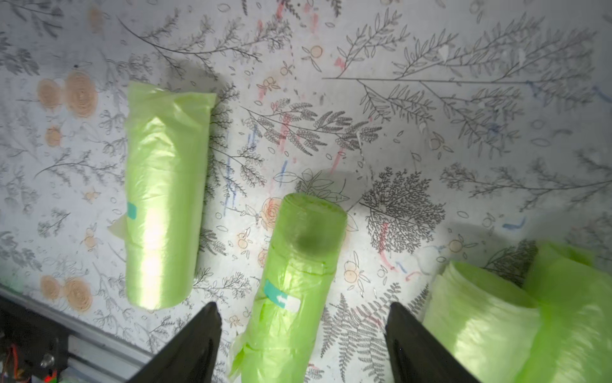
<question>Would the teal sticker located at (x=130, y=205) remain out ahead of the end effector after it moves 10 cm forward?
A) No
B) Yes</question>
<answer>A</answer>
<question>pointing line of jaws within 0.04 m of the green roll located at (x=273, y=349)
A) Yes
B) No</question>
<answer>B</answer>
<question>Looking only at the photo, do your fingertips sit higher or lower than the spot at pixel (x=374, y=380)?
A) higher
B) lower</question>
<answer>A</answer>
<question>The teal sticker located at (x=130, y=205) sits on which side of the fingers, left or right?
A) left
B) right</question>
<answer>A</answer>
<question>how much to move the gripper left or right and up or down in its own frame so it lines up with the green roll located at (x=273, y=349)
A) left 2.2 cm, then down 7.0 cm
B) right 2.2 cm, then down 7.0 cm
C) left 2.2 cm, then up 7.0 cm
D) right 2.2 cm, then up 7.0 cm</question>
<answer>A</answer>
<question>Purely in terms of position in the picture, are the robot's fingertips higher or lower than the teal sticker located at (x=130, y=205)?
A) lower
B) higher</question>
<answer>A</answer>
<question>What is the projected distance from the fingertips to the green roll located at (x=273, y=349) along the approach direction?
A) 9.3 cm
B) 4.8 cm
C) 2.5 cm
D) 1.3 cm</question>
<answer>C</answer>
